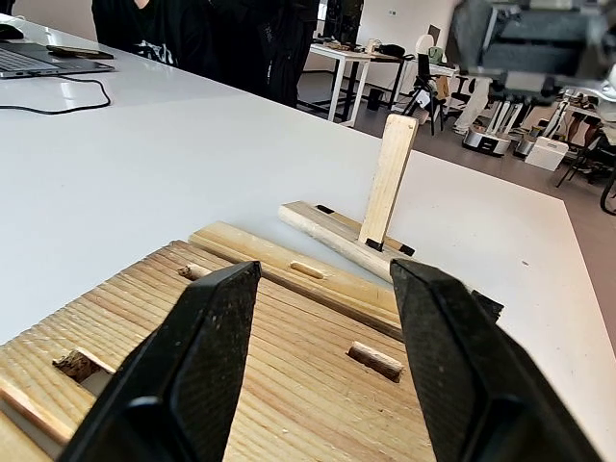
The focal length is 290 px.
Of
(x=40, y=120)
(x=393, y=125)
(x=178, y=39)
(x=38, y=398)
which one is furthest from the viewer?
(x=178, y=39)

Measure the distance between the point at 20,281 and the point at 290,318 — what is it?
0.642ft

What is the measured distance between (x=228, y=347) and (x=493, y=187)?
24.08 inches

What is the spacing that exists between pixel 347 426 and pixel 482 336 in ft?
0.396

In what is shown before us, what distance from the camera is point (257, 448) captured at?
5.45 inches

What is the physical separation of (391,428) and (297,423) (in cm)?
5.0

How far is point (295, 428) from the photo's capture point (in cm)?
14.8

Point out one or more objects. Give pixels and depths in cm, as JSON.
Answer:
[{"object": "short crossbar", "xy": [389, 173], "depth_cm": 24.5}]

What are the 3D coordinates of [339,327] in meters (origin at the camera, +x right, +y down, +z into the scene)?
(0.017, 0.055, 0.204)

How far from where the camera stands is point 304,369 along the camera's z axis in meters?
0.174

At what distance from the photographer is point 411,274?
8.1 centimetres

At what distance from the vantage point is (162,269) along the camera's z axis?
0.697 feet

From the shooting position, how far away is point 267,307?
0.206 metres

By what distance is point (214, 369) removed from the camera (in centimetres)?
6.4

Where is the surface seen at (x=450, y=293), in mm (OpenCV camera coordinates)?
(32, 10, 69)

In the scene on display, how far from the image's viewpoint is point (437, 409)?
64 millimetres

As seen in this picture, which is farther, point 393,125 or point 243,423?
point 393,125

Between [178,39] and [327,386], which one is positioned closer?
[327,386]
